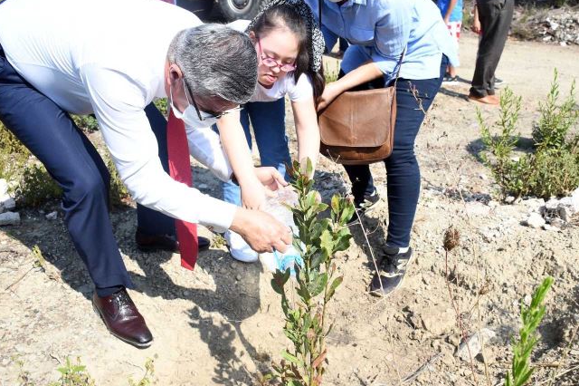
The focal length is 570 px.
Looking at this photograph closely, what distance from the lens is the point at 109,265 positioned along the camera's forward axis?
253 centimetres

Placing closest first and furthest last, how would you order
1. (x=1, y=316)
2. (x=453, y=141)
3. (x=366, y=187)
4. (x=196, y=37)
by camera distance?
(x=196, y=37) < (x=1, y=316) < (x=366, y=187) < (x=453, y=141)

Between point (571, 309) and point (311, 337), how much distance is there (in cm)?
139

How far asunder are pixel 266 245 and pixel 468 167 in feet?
8.76

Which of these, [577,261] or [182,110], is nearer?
[182,110]

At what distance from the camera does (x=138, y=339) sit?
2574 millimetres

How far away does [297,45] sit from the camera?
230 centimetres

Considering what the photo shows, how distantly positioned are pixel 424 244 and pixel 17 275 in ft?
7.13

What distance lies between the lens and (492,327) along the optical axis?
2.76m

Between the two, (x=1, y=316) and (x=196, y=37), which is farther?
(x=1, y=316)

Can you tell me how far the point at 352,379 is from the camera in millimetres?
2647

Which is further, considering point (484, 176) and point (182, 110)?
point (484, 176)

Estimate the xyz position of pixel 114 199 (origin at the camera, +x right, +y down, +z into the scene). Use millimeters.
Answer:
(-1072, 41, 3571)

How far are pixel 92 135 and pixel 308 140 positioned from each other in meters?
2.54

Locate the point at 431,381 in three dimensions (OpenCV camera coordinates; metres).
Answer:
(0.63, 0.84, 2.52)

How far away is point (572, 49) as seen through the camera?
28.9 ft

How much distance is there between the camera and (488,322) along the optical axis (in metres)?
2.79

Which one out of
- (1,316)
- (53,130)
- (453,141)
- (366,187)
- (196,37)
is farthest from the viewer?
(453,141)

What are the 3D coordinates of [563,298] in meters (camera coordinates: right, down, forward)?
(1.33, 0.51, 2.74)

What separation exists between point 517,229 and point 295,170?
6.32ft

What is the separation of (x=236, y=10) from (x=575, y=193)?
5.99m

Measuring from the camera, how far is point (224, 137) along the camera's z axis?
248 centimetres

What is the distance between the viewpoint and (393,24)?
2.51 meters
